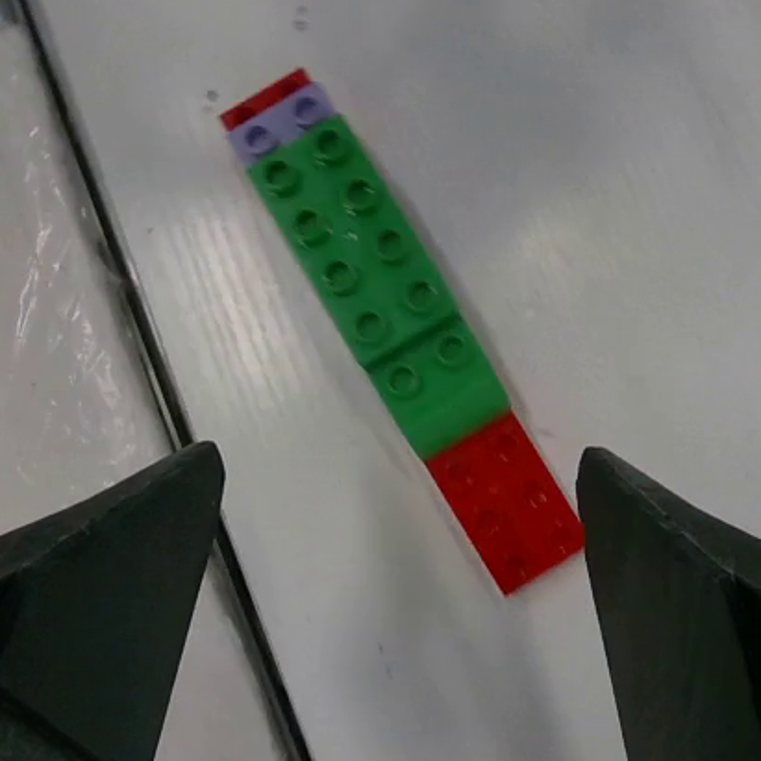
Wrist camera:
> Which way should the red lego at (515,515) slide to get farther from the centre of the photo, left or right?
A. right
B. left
A. right
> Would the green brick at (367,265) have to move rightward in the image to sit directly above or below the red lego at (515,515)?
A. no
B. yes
B. yes
